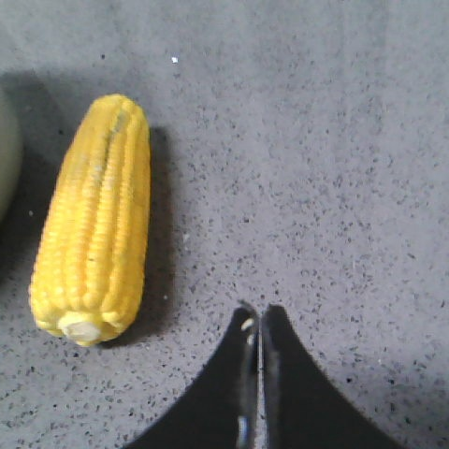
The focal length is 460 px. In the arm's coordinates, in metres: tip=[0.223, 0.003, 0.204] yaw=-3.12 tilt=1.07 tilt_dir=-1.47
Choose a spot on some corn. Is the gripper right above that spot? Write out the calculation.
Corn: pixel (94, 219)
Spot straight below the gripper: (299, 438)
Error right in the picture ≈ -0.082 m
Error up in the picture ≈ 0.087 m
Picture right, in the arm's axes = (cos(yaw), sin(yaw)) = (cos(-3.12), sin(-3.12)) = (-1.000, -0.022)
Picture up, in the arm's axes = (-sin(yaw), cos(yaw)) = (0.022, -1.000)
Move = error right · picture right + error up · picture up = -0.082 · (-1.000, -0.022) + 0.087 · (0.022, -1.000) = (0.084, -0.085) m
New position = tip + move = (0.223, 0.003) + (0.084, -0.085) = (0.307, -0.082) m
Length of the move = √(0.084² + (-0.085)²) = 0.120 m
Lined up (within 0.02 m)? 0.120 ≥ 0.02, so no
